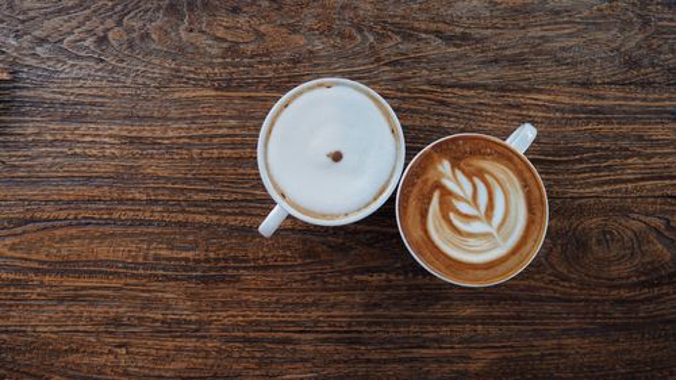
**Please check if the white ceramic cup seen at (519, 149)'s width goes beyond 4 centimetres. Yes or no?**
Yes

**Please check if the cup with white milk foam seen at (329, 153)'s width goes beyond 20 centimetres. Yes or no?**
No

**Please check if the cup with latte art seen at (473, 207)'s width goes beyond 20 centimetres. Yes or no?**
No

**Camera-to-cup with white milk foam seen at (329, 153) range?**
36.5 centimetres

